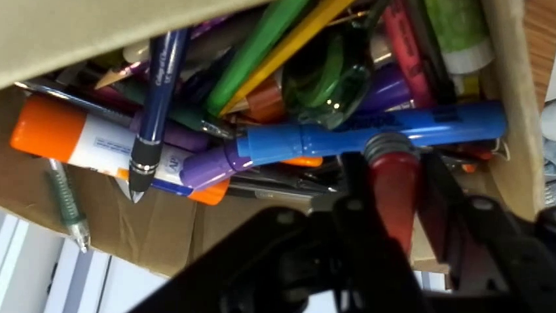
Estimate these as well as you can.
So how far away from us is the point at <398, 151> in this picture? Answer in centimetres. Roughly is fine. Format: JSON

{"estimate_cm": 16}

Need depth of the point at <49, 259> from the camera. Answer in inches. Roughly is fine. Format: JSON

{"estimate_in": 76}

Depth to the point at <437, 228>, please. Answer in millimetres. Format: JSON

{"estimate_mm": 142}

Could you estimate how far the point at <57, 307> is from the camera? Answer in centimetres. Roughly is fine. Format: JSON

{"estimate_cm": 193}

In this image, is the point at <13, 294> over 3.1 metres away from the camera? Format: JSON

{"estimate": false}

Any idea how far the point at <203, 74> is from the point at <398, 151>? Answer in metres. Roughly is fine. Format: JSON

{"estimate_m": 0.10}

